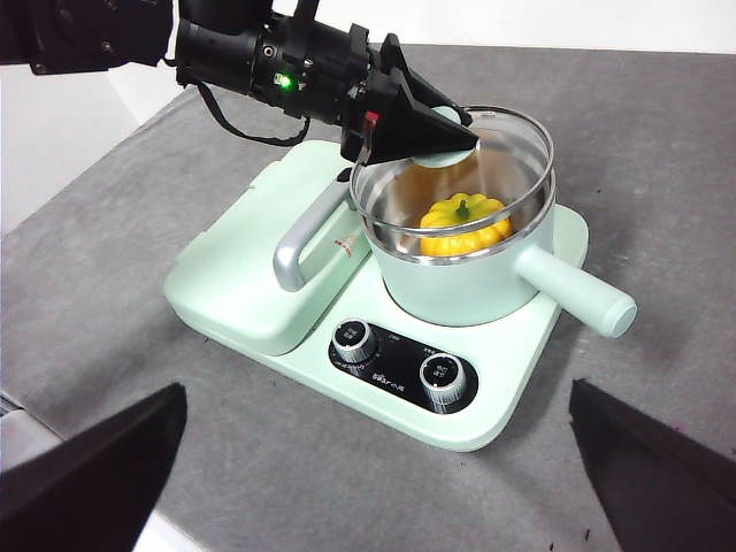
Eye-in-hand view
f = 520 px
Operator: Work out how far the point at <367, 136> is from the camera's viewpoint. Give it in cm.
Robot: 35.8 centimetres
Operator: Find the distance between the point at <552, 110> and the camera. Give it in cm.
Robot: 67.3 centimetres
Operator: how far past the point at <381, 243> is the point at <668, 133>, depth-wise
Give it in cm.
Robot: 19.0 centimetres
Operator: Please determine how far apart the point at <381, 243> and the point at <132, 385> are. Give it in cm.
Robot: 33.0 centimetres
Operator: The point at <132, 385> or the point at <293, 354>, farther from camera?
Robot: the point at <132, 385>
